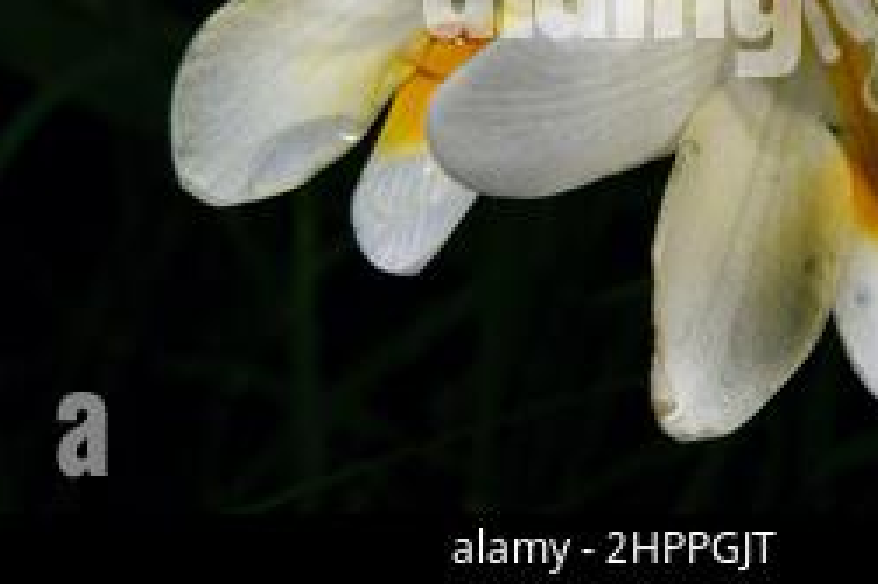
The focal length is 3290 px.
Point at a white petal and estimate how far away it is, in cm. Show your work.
Pixel: (743, 257)
Opposite edges: (704, 435), (781, 82)
Span in pixels = √((781 − 704)² + (435 − 82)²) = 361 px
Physical span ≈ 2.8 cm
Distance from the camera = focal length × physical span / span in pixels = 3290 × 2.8 / 361 = 25.5 cm
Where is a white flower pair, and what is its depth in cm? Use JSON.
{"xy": [760, 166], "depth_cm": 25.8}
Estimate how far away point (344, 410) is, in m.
0.317
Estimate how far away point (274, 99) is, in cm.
27.0
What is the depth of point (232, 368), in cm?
32.5
